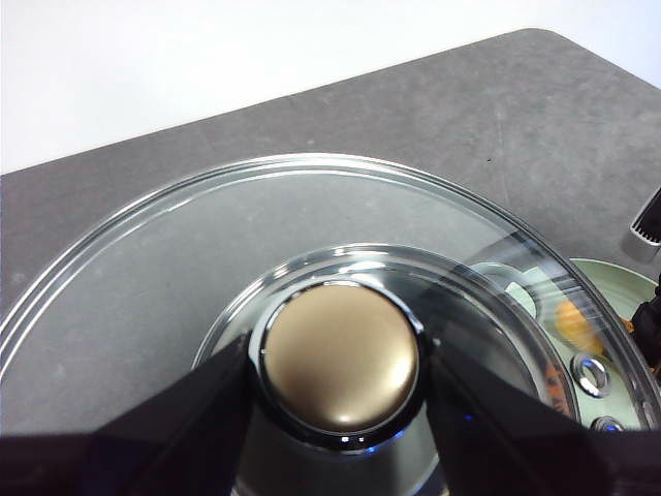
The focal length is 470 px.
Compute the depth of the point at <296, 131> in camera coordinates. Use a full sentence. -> The z-distance from the camera to the point at <296, 131> is 0.724 m.
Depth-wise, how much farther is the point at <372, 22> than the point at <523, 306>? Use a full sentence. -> From the camera, the point at <372, 22> is more distant than the point at <523, 306> by 0.604 m.
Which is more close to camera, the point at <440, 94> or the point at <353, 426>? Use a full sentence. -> Between the point at <353, 426> and the point at <440, 94>, the nearer to the camera turns out to be the point at <353, 426>.
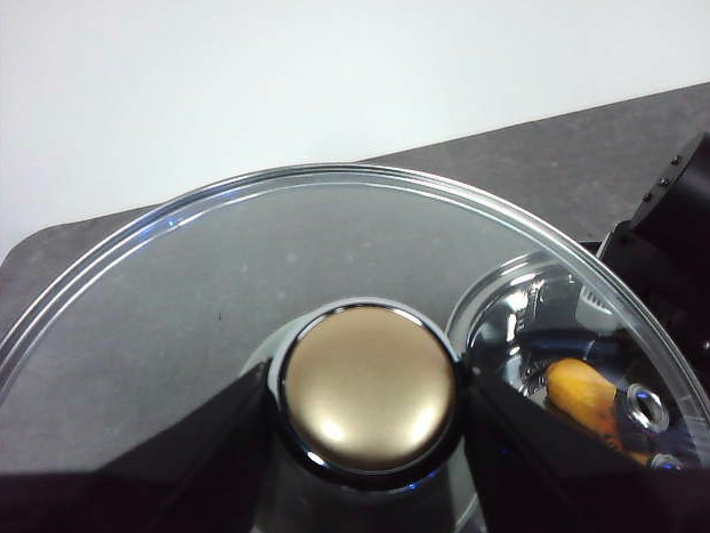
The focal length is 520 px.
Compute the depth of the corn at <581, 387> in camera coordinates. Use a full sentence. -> The z-distance from the camera to the corn at <581, 387> is 0.182 m.
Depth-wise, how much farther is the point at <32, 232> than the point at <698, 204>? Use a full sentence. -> From the camera, the point at <32, 232> is more distant than the point at <698, 204> by 0.614 m.
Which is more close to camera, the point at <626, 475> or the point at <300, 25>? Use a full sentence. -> Between the point at <300, 25> and the point at <626, 475>, the nearer to the camera turns out to be the point at <626, 475>.
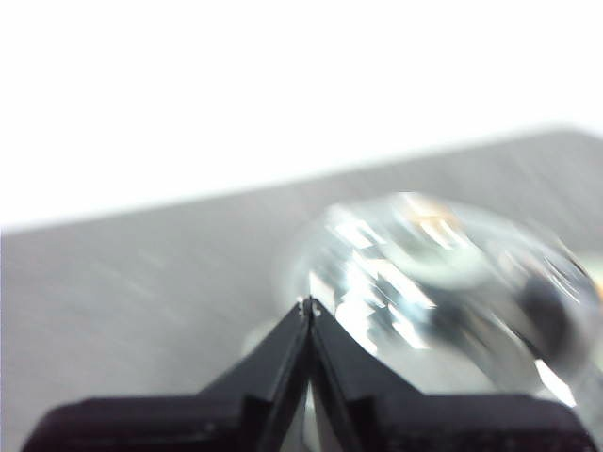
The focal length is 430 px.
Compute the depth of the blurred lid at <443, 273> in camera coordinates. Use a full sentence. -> The z-distance from the camera to the blurred lid at <443, 273> is 0.306 m.
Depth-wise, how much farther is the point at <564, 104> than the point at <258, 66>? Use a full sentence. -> From the camera, the point at <564, 104> is more distant than the point at <258, 66> by 0.278 m.
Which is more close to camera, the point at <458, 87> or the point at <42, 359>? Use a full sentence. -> Between the point at <42, 359> and the point at <458, 87>, the nearer to the camera turns out to be the point at <42, 359>.
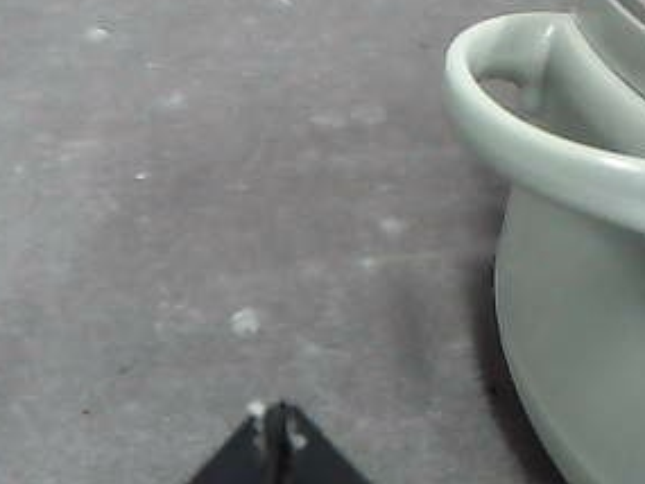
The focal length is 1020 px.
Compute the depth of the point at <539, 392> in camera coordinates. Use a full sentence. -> The z-distance from the camera to the point at <539, 392> is 0.251 m.
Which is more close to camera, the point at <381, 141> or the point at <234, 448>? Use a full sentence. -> Between the point at <234, 448> and the point at <381, 141>, the nearer to the camera turns out to be the point at <234, 448>.
